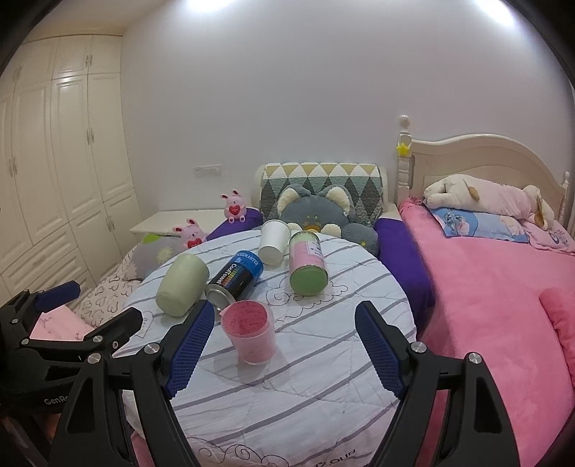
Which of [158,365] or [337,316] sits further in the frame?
[337,316]

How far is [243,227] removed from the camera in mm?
1044

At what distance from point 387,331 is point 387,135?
126.3cm

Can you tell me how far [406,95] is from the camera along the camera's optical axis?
2.819ft

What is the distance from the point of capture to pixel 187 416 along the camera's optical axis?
18.8 centimetres

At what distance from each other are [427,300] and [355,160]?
889 millimetres

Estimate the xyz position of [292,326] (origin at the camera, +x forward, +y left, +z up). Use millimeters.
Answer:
(321, -13, -121)

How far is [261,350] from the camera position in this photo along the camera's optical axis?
0.829ft

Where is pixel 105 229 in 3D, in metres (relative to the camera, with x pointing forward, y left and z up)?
(1.487, 1.576, 0.152)

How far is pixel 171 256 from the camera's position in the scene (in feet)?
3.699

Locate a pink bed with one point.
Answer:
(503, 287)

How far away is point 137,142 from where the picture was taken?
147.3 centimetres

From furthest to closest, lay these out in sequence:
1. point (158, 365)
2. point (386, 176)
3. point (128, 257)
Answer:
1. point (128, 257)
2. point (386, 176)
3. point (158, 365)

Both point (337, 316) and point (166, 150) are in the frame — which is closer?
point (337, 316)

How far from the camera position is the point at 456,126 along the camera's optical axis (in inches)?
33.19

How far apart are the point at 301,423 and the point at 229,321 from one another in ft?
0.503

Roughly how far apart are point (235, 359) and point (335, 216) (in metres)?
0.838

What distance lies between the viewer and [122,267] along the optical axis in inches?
50.74
